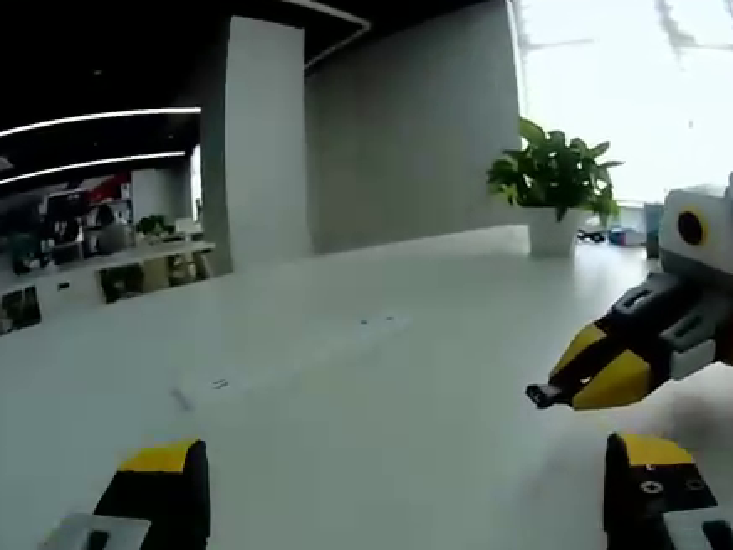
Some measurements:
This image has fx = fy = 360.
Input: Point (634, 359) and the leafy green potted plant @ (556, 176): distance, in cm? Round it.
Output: ~72 cm.
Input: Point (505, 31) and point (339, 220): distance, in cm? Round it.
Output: ~241 cm.
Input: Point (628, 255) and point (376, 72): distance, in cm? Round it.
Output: ~288 cm.
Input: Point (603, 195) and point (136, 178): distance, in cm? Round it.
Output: ~660 cm.
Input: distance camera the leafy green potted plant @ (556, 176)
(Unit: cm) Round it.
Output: ~75 cm.
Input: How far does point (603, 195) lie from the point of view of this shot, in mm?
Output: ~704 mm.
